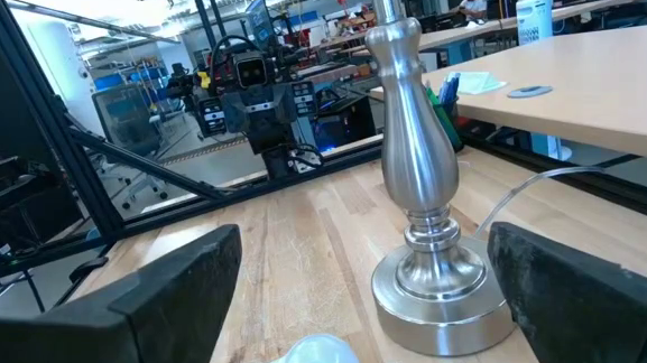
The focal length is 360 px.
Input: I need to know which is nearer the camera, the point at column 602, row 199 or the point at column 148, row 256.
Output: point at column 602, row 199
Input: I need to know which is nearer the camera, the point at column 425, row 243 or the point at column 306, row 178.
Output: point at column 425, row 243
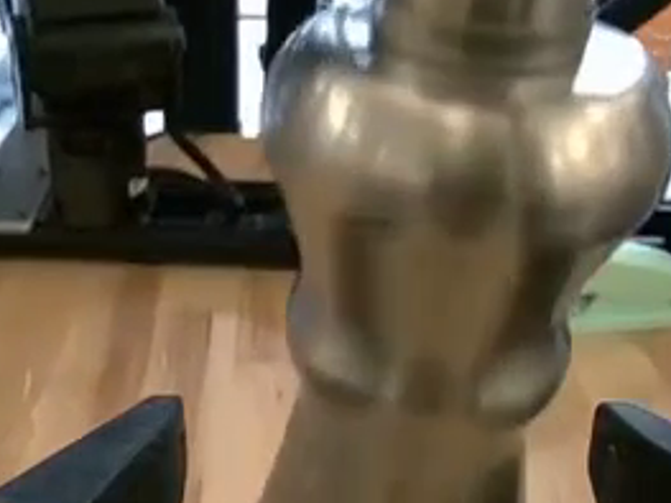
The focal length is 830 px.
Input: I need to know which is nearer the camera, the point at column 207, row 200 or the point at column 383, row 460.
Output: point at column 383, row 460
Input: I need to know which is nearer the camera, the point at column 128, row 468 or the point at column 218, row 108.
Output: point at column 128, row 468
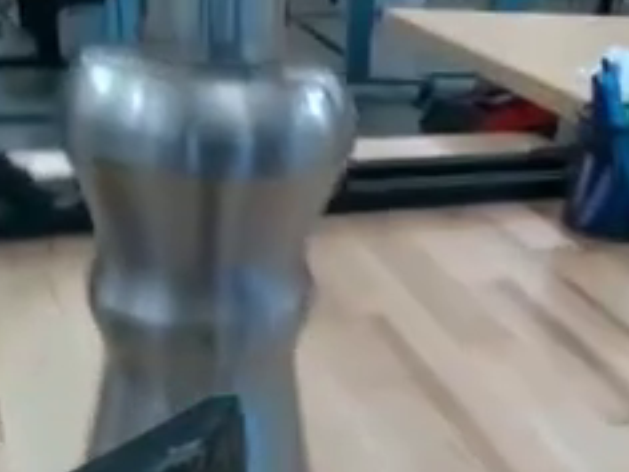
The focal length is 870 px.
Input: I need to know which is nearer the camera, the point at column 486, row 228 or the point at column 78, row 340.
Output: point at column 78, row 340
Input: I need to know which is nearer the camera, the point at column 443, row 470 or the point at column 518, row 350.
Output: point at column 443, row 470
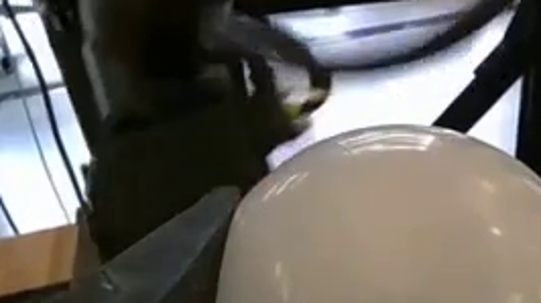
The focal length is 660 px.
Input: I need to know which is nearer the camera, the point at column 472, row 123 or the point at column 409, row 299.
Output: point at column 409, row 299
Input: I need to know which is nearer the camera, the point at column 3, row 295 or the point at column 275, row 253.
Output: point at column 275, row 253
